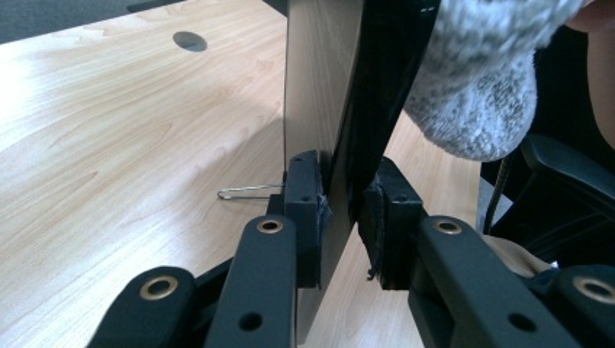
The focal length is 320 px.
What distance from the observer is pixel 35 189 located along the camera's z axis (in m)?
0.265

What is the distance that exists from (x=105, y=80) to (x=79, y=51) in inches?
2.17

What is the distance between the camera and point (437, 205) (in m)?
0.470

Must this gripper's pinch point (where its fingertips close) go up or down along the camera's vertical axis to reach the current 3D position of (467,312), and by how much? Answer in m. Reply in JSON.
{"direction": "down", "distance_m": 0.021}

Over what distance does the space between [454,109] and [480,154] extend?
0.105ft

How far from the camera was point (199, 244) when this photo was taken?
11.57 inches

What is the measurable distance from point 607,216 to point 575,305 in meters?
0.529

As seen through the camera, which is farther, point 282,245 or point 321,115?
point 321,115

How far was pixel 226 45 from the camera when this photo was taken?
0.499 meters

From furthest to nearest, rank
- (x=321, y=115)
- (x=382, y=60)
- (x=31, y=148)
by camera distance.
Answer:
(x=31, y=148) > (x=321, y=115) > (x=382, y=60)

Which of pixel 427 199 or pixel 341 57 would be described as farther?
pixel 427 199

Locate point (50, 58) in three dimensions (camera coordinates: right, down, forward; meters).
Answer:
(-0.289, -0.130, 0.350)

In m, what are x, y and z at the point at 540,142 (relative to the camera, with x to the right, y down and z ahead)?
(0.351, -0.048, 0.471)

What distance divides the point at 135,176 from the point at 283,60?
0.331m

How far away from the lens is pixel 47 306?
8.79 inches

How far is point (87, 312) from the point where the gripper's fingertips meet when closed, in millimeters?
232

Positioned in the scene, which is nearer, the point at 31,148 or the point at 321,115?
the point at 321,115

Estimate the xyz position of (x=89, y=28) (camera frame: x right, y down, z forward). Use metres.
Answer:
(-0.282, -0.189, 0.403)

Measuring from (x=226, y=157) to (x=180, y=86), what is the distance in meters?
0.124

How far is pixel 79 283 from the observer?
23.9 cm

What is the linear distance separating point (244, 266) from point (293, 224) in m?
0.018

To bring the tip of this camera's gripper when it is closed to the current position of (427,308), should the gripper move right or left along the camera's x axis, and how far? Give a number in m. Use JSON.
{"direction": "right", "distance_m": 0.018}

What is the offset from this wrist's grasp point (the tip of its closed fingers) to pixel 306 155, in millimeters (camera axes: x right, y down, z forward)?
(-10, -9, 2)

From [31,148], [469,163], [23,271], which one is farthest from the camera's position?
[469,163]

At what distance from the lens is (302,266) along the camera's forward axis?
83 mm

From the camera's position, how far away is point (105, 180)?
0.294 metres

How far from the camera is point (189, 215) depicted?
1.005 ft
